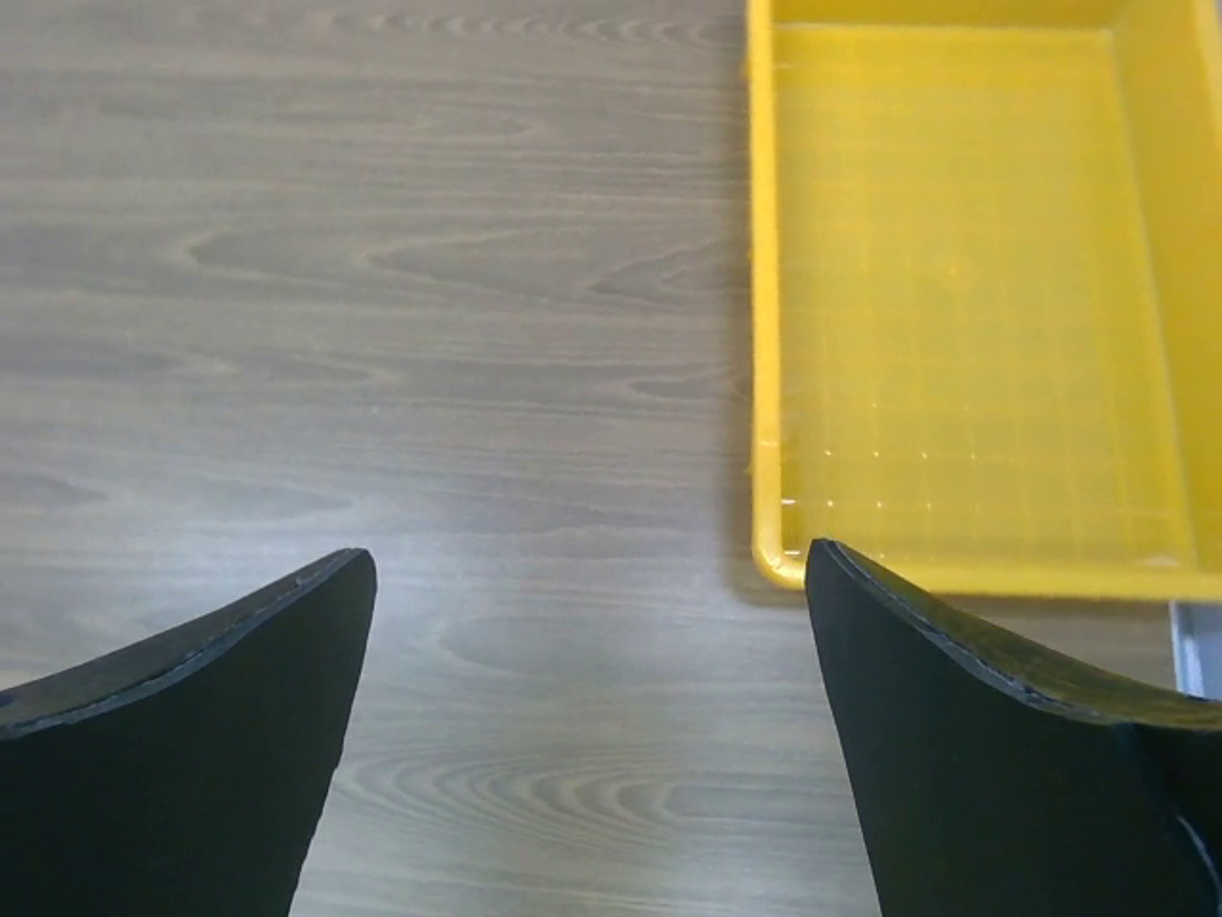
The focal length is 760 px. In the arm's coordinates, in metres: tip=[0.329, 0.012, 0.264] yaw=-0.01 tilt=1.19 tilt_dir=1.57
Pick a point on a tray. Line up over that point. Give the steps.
Tray: at (986, 176)
Where the gripper would land: (622, 652)
Offset right in the picture ≈ 0.220 m
Offset up in the picture ≈ 0.269 m
Picture right, in the arm's axes = (cos(yaw), sin(yaw)) = (cos(-0.01), sin(-0.01)) = (1.000, -0.010)
Picture up, in the arm's axes = (-sin(yaw), cos(yaw)) = (0.010, 1.000)
Move = offset right × picture right + offset up × picture up = 0.220 × (1.000, -0.010) + 0.269 × (0.010, 1.000) = (0.223, 0.267) m
New position = tip + move = (0.329, 0.012) + (0.223, 0.267) = (0.552, 0.279) m
Distance to move = √(0.223² + 0.267²) = 0.348 m
Lined up before moving (within 0.02 m)? 0.348 ≥ 0.02, so no
